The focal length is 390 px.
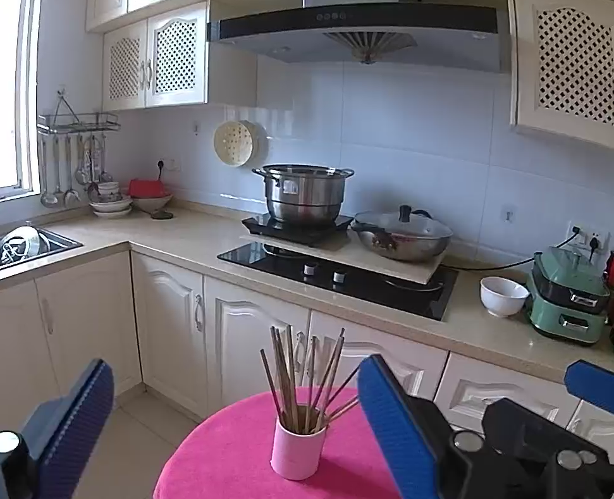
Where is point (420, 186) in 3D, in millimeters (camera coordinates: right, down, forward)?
(433, -235, 1410)

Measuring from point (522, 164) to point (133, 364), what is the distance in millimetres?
1772

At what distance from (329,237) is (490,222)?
0.603 meters

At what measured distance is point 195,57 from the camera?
1.375 meters

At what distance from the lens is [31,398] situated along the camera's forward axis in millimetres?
1090

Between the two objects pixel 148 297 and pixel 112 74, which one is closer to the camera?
pixel 148 297

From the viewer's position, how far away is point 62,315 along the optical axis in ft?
3.867

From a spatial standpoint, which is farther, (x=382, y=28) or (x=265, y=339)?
(x=265, y=339)

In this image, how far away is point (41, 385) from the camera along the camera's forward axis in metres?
1.124

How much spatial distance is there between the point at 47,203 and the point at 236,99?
1022 mm

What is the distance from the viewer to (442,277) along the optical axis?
1264mm

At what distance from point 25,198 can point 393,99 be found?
5.406 feet

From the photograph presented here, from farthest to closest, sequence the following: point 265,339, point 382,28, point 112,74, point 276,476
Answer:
point 112,74 > point 265,339 > point 382,28 > point 276,476

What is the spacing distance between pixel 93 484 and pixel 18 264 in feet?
2.850

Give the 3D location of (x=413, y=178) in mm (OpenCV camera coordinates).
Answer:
(406, -263, 1416)

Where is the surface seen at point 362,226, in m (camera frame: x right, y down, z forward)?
(0.137, -0.055, 0.947)

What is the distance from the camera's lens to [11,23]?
1.225 meters

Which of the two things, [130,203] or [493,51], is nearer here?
[493,51]

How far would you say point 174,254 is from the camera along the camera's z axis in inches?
51.32

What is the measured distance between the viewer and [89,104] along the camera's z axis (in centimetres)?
163.8

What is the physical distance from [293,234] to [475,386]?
0.723 meters

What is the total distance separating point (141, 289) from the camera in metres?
1.446

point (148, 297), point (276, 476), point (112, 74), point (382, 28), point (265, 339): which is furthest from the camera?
point (112, 74)
